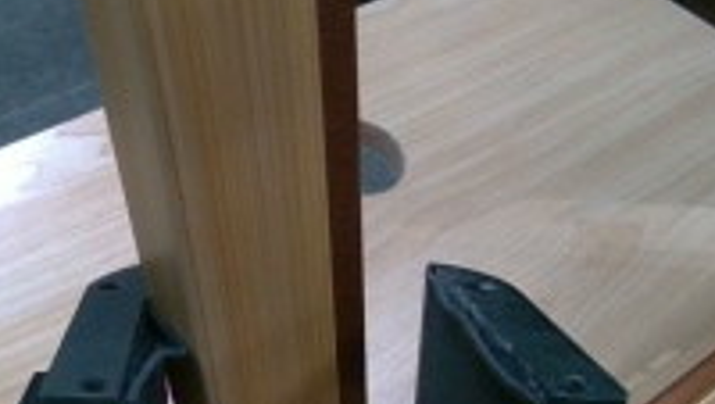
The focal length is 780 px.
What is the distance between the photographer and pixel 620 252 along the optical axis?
1.146 ft

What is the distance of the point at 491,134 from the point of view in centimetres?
39.1

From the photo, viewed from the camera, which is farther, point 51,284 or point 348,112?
point 51,284

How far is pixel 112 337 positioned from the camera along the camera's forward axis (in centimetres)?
8.0

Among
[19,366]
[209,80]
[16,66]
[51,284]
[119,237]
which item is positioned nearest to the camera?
[209,80]

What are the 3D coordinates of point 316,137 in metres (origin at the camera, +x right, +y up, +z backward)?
(-0.004, 0.006, -0.078)

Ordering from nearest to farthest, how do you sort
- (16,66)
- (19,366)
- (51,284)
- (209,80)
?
1. (209,80)
2. (19,366)
3. (51,284)
4. (16,66)

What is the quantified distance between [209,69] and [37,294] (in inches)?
9.42

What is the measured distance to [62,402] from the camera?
69 millimetres

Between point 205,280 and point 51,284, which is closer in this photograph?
point 205,280

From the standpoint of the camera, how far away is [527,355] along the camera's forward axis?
0.278 feet

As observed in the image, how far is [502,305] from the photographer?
9.7 centimetres

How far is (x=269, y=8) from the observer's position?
0.07 meters

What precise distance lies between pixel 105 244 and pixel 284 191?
24.3 cm

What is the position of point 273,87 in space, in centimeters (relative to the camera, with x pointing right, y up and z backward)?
(-0.8, 1.1, -7.4)

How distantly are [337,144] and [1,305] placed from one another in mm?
236

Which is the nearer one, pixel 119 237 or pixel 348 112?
pixel 348 112

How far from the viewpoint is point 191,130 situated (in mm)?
70

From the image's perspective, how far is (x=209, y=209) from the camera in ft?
0.24

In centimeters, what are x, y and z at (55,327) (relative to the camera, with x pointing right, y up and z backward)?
(-11.1, -4.6, -27.1)

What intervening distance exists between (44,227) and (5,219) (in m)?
0.02

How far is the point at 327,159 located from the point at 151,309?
0.03m

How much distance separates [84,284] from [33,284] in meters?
0.02
